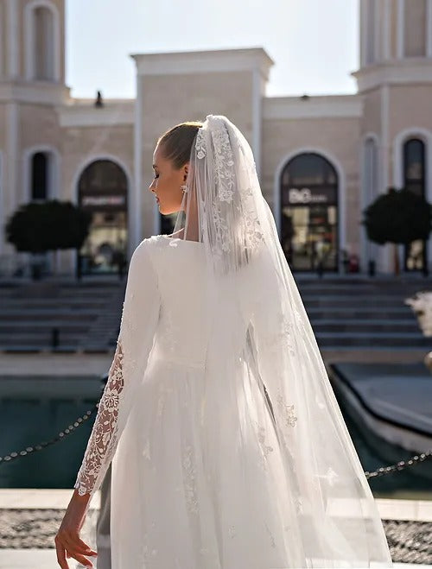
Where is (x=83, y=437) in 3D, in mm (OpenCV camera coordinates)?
(-1643, 1894, 11180)

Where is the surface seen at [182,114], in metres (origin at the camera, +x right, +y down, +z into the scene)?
(-1.12, -5.73, 30.38)

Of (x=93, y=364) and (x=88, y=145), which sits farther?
(x=88, y=145)

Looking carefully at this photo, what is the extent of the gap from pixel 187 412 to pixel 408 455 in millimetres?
8063

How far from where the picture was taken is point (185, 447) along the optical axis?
92.2 inches

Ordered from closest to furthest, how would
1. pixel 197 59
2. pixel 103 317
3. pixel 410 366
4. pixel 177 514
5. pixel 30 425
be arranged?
pixel 177 514 → pixel 30 425 → pixel 410 366 → pixel 103 317 → pixel 197 59

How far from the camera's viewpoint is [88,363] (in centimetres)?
1727

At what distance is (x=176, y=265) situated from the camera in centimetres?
233

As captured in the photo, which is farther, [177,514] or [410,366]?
[410,366]

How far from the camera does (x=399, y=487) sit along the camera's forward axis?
862cm

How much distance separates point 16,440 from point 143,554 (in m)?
9.30

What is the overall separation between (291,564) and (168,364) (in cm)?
61

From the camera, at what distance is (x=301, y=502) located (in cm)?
242

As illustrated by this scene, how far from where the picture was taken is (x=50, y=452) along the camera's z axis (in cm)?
1036

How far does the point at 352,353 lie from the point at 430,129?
1356cm

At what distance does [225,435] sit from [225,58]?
28616mm

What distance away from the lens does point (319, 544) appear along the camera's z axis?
2.46 m

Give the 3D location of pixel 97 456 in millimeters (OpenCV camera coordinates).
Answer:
(-309, 447, 2348)

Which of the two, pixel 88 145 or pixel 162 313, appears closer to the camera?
pixel 162 313

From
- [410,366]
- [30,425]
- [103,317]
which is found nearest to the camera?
[30,425]

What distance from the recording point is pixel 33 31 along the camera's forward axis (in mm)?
32812

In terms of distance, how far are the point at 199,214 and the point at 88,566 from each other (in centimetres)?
98

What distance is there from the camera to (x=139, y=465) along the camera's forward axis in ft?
7.71
